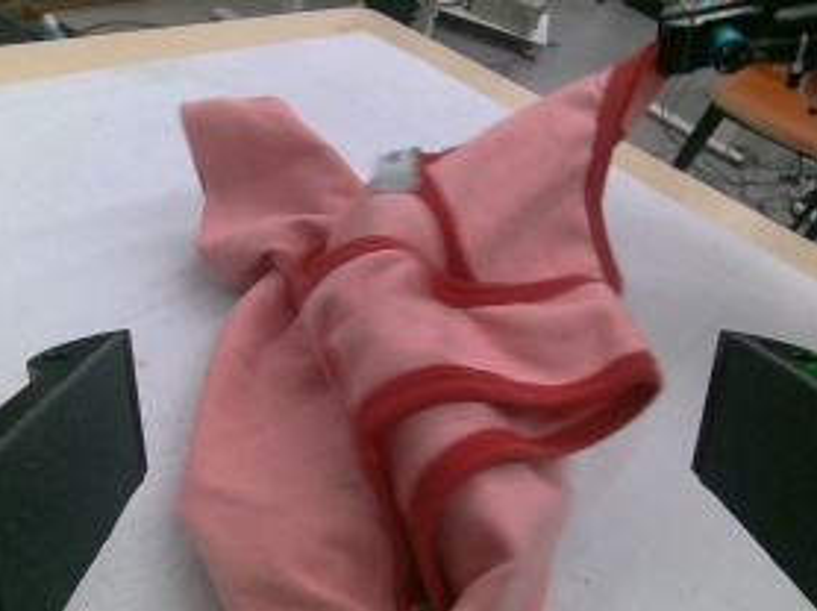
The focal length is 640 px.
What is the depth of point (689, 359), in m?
0.33
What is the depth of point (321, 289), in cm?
21.8
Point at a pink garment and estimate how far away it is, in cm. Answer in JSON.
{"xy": [433, 359], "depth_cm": 19.1}
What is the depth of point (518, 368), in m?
0.20
